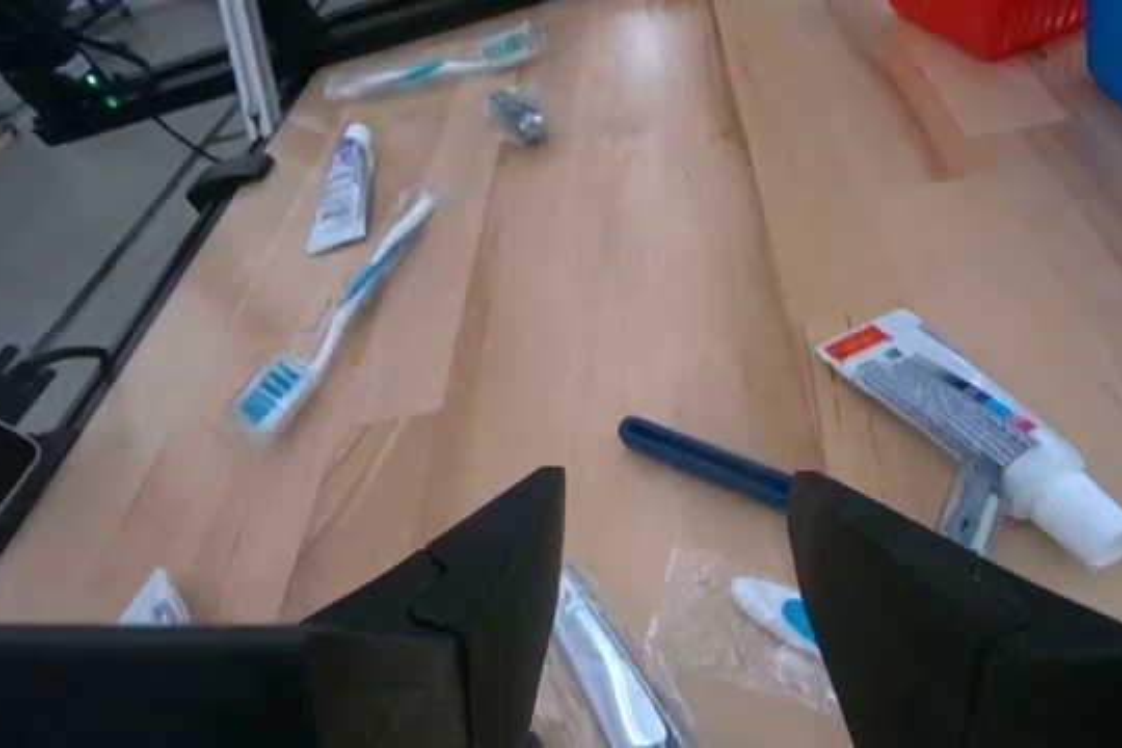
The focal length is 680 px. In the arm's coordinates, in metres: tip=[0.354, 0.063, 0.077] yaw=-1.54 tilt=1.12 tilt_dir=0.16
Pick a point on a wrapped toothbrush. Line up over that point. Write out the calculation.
Wrapped toothbrush: pixel (773, 605)
Where the gripper would land: (759, 681)
Gap right in the image ≈ 0.007 m
Gap up in the image ≈ 0.018 m
Image right, in the arm's axes = (cos(yaw), sin(yaw)) = (cos(-1.54), sin(-1.54)) = (0.031, -1.000)
Image up, in the arm's axes = (-sin(yaw), cos(yaw)) = (1.000, 0.031)
Move = gap right * image right + gap up * image up = 0.007 * (0.031, -1.000) + 0.018 * (1.000, 0.031) = (0.018, -0.006) m
Target = tip + move = (0.354, 0.063) + (0.018, -0.006) = (0.372, 0.057) m
Length of the move = sqrt(0.018^2 + (-0.006)^2) = 0.019 m
Already lined up (within 0.02 m)? 0.019 < 0.02, so yes
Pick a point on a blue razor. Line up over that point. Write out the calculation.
Blue razor: pixel (707, 462)
Where the gripper would land: (759, 681)
Gap right in the image ≈ -0.007 m
Gap up in the image ≈ 0.065 m
Image right, in the arm's axes = (cos(yaw), sin(yaw)) = (cos(-1.54), sin(-1.54)) = (0.031, -1.000)
Image up, in the arm's axes = (-sin(yaw), cos(yaw)) = (1.000, 0.031)
Move = gap right * image right + gap up * image up = -0.007 * (0.031, -1.000) + 0.065 * (1.000, 0.031) = (0.065, 0.009) m
Target = tip + move = (0.354, 0.063) + (0.065, 0.009) = (0.419, 0.072) m
Length of the move = sqrt(0.065^2 + 0.009^2) = 0.066 m
Already lined up (within 0.02 m)? 0.066 >= 0.02, so no
